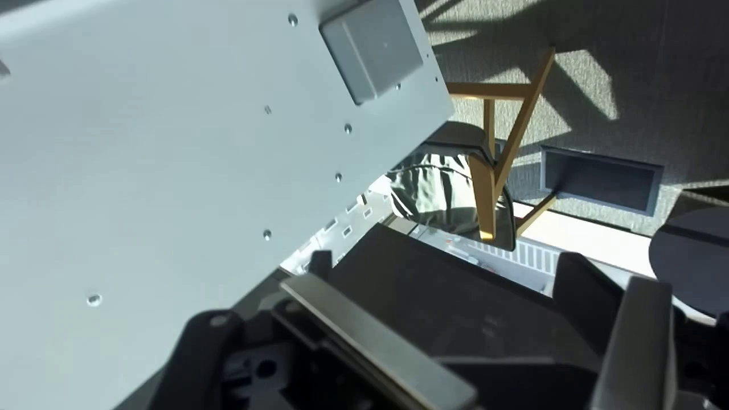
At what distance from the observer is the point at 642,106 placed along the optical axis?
55.97 inches

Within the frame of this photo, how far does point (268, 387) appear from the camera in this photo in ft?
0.362

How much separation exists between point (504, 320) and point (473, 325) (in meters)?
0.122

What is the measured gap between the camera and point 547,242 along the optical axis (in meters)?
2.068

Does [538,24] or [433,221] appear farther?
[433,221]

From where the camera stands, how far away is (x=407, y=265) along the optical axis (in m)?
2.026

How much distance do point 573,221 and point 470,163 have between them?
2.748 feet

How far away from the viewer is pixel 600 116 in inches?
60.61

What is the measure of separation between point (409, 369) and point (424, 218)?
2.001 m

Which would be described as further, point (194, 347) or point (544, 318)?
point (544, 318)

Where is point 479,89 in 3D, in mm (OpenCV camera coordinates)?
(440, -457, 1625)

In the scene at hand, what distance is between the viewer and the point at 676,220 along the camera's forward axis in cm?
151.6

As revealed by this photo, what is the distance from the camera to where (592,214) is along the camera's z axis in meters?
1.823

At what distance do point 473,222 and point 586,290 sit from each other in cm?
173.6

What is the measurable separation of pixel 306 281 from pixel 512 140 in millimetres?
1457

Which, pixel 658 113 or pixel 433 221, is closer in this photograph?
pixel 658 113

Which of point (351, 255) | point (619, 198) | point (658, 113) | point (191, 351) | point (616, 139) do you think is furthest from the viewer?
point (351, 255)

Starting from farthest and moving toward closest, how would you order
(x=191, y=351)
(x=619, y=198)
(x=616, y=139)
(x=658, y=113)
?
(x=619, y=198)
(x=616, y=139)
(x=658, y=113)
(x=191, y=351)

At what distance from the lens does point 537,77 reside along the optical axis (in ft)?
4.880

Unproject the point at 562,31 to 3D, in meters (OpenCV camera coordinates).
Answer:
(0.678, -0.611, 1.448)

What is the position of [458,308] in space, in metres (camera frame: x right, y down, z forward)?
(0.387, 0.427, 1.764)

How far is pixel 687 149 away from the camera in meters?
1.408

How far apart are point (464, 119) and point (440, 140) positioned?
59.6 centimetres
